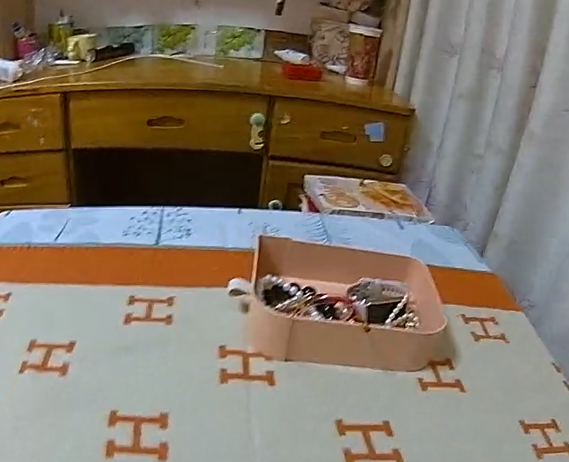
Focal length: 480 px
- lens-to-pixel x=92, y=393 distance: 13.2 in
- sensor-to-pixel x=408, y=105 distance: 45.9 in
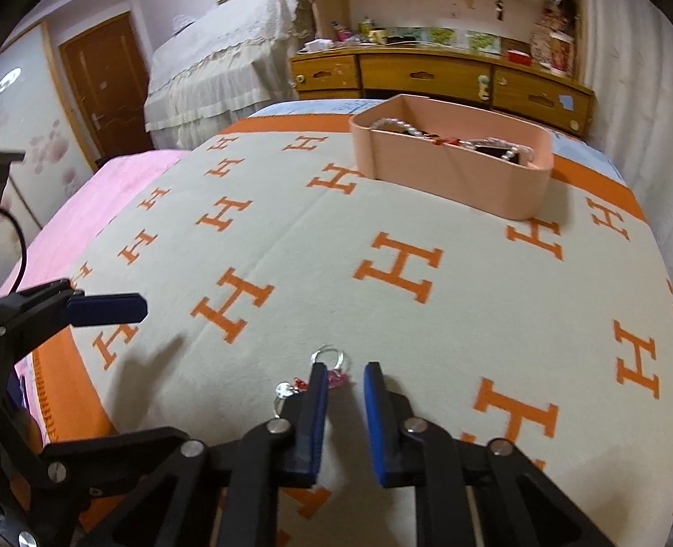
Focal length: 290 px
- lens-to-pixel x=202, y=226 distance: 9.5 in
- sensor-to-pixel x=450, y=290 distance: 5.9 in
